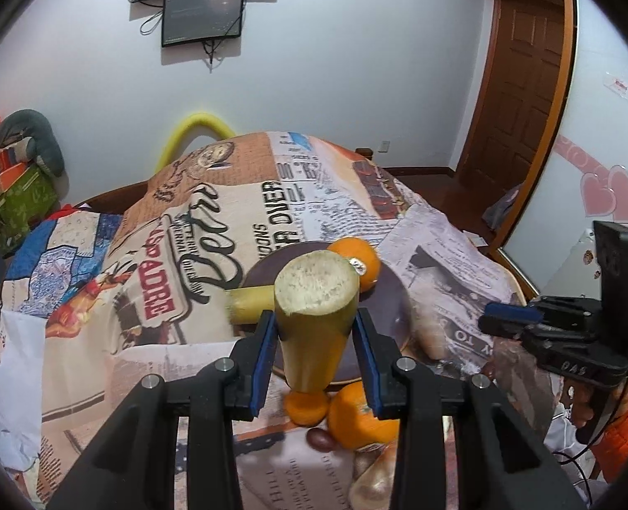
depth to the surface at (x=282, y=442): 17.1 cm
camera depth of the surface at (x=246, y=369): 7.7 cm
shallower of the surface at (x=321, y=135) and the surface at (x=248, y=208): the surface at (x=248, y=208)
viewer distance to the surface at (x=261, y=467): 14.9 cm
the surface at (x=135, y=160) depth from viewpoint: 109.3 cm
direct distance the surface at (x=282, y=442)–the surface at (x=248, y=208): 36.8 cm
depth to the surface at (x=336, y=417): 16.9 cm
